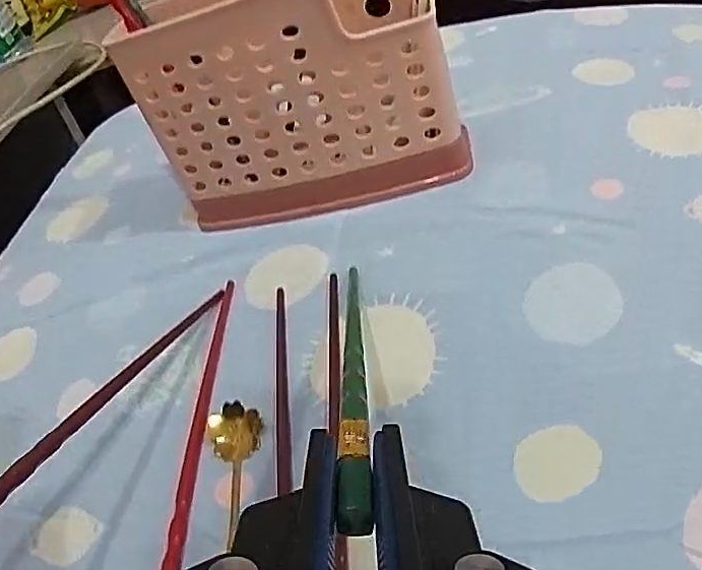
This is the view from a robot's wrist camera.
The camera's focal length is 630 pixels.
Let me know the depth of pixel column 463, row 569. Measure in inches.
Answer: Depth: 2.9 inches.
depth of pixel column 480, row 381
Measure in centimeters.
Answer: It's 26.8 centimeters away.
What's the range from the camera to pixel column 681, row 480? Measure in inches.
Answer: Roughly 8.1 inches.
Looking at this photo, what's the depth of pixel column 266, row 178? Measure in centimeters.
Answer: Roughly 37.8 centimeters from the viewpoint.
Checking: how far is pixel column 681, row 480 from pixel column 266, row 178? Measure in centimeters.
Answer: Looks like 28.2 centimeters.
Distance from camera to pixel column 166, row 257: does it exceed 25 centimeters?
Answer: Yep.
